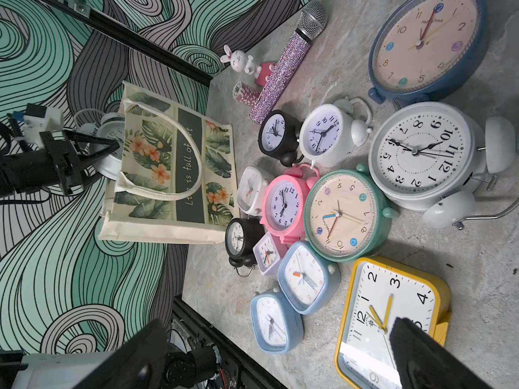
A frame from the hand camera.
the yellow clock at (x=391, y=290) vs the pale twin-bell alarm clock at (x=330, y=133) closer to fingers - The yellow clock
remaining stroke from the fingertips to the bag at (x=167, y=201) - 35.0 centimeters
left or right from the jaws to the bag at (x=167, y=201) - Left
